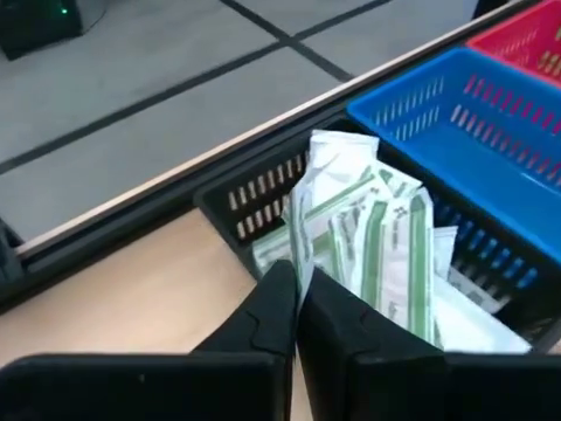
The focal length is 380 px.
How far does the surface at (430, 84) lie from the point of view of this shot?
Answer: It's 27.4 cm away.
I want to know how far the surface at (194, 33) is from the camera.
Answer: Somewhere near 221.9 cm.
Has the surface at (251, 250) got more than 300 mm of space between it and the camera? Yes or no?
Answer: no
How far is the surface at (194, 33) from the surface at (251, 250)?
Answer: About 231.3 cm apart.
